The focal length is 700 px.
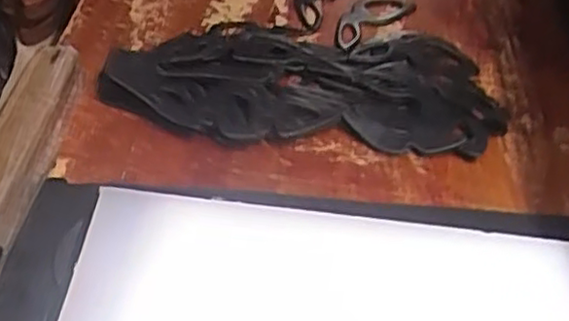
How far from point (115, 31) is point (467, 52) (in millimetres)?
307

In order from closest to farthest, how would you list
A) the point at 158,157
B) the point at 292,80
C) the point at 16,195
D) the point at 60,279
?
the point at 60,279
the point at 16,195
the point at 158,157
the point at 292,80

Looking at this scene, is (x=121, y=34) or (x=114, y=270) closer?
(x=114, y=270)

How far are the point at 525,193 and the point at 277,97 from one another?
0.629 feet

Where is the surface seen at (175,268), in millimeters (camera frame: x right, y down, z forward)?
(-66, 66, 424)

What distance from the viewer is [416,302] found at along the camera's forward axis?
1.339 feet

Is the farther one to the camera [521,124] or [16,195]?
[521,124]

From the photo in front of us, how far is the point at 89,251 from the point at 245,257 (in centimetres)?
9.3

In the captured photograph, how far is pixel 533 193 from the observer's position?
50.6 centimetres

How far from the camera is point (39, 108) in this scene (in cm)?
48.3

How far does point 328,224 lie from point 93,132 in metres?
0.19

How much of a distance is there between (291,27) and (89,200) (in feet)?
0.85

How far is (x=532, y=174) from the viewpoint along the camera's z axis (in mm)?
521

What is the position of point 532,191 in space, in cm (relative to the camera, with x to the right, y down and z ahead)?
(17.7, 2.2, 50.6)

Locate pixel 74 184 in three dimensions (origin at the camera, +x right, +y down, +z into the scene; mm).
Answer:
(-140, 16, 463)

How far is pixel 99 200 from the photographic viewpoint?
42.4 cm

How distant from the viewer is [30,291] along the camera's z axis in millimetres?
393

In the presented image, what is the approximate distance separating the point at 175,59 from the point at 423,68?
20.7 cm

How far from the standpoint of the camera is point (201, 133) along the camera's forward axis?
0.50 meters

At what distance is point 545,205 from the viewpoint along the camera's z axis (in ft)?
1.63

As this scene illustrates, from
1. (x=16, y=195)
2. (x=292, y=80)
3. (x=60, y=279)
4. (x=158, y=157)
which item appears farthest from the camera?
(x=292, y=80)

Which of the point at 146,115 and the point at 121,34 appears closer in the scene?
the point at 146,115

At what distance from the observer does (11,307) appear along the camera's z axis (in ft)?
1.27
